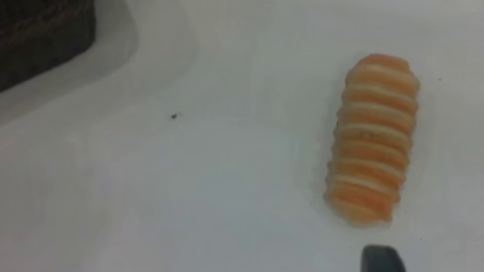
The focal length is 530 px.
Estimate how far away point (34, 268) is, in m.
0.450
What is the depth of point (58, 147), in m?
0.493
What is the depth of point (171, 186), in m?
0.467
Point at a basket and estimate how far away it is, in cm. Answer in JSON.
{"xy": [39, 11], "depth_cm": 46.1}
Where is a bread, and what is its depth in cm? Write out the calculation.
Location: (373, 141)
Edges: (333, 132), (411, 146)
Size in pixels = sqrt((411 - 333)**2 + (146 - 132)**2) = 79 px
Actual size ~ 6.3 cm
Depth = focal length * actual size / size in pixels = 530 * 6.3 / 79 = 42.3 cm
